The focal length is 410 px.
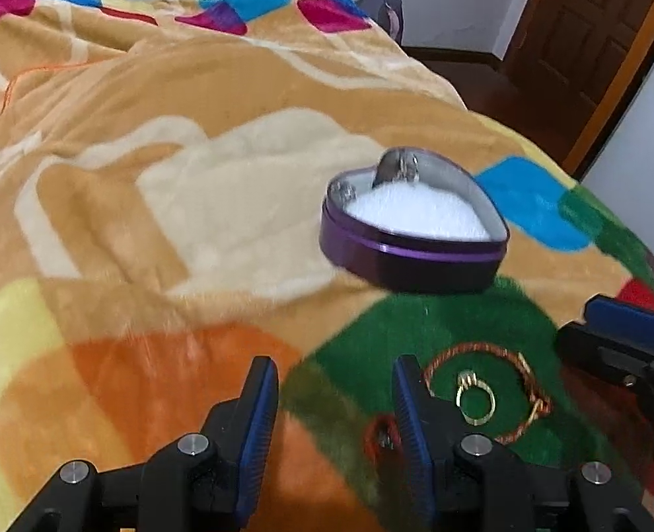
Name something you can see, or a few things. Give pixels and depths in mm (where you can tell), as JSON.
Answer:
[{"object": "heart-shaped tin", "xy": [412, 237], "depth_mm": 189}, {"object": "gold ring", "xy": [475, 399]}, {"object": "blanket", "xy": [85, 210], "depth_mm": 206}]

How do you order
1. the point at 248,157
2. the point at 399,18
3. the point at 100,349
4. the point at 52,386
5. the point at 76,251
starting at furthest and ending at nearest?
the point at 399,18, the point at 248,157, the point at 76,251, the point at 100,349, the point at 52,386

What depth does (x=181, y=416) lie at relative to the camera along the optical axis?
0.436ft

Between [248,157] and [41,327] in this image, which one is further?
[248,157]

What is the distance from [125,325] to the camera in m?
0.15

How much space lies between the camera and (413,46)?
68.70 inches

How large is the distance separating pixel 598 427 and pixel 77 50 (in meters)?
0.61

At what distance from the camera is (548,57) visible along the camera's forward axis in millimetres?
1626

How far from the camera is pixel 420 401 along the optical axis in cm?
9.4

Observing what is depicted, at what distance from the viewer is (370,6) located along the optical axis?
1.27 meters

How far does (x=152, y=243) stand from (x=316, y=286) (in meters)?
0.09

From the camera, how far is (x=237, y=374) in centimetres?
16.9

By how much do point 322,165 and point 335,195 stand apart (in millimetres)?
69

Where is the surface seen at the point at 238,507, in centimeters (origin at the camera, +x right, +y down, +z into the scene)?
(-1.7, 4.5, 6.6)

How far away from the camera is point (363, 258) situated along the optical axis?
0.667 feet

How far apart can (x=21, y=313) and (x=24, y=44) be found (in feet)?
1.49

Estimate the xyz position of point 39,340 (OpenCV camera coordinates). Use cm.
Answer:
(-11.6, 3.0, 13.2)

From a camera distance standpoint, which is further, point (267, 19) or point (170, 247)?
point (267, 19)
